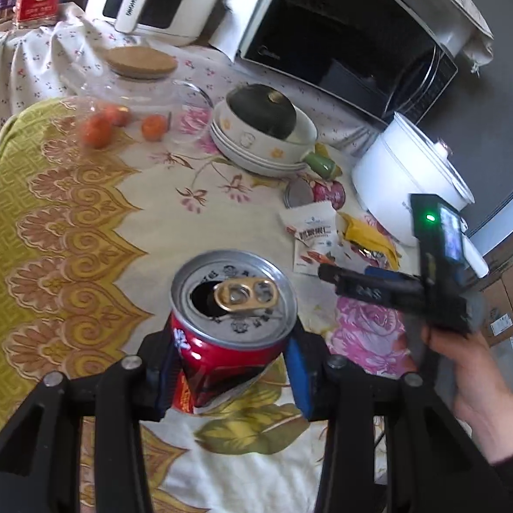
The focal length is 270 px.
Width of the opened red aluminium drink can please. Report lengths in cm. 4.6
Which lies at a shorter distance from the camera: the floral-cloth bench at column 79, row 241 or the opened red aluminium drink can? opened red aluminium drink can
